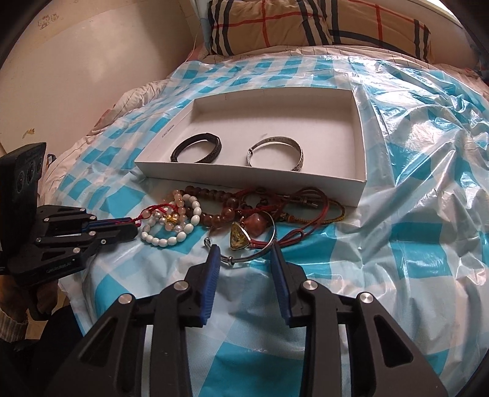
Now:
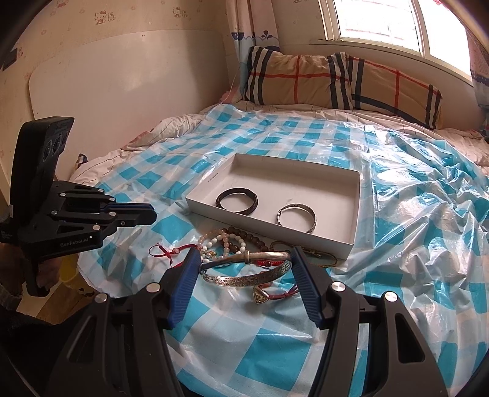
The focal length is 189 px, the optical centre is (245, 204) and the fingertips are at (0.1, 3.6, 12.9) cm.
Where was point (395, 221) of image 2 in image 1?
[414, 148]
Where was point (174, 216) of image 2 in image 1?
[125, 187]
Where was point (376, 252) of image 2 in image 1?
[399, 191]
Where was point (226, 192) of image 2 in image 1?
[183, 144]
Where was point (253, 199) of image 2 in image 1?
[215, 142]
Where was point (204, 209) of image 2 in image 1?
[158, 170]
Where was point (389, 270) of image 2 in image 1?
[424, 219]
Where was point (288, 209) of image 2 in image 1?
[262, 146]
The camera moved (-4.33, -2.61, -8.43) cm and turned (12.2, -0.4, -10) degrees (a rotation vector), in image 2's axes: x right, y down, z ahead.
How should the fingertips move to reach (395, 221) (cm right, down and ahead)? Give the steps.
Same point in image 1: (414, 148)
Lens distortion: too large to triangulate
Depth ≈ 23.1 cm
Right of the camera ≈ 24.2 cm
Down from the camera ≈ 2.7 cm
Offset = (right, down, depth) − fingertips = (24.2, 2.7, 23.1) − (0.1, 3.6, 12.9) = (24.1, -0.9, 10.2) cm
Is that point where the fingertips would close? no
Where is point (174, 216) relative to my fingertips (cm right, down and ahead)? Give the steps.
Same point in image 1: (125, 187)
Lens distortion: too large to triangulate
Depth ≈ 32.1 cm
Right of the camera ≈ -12.7 cm
Down from the camera ≈ 2.2 cm
Offset = (right, down, depth) − fingertips = (-12.7, 2.2, 32.1) − (0.1, 3.6, 12.9) = (-12.8, -1.4, 19.2) cm
Is that point where the fingertips would close? no
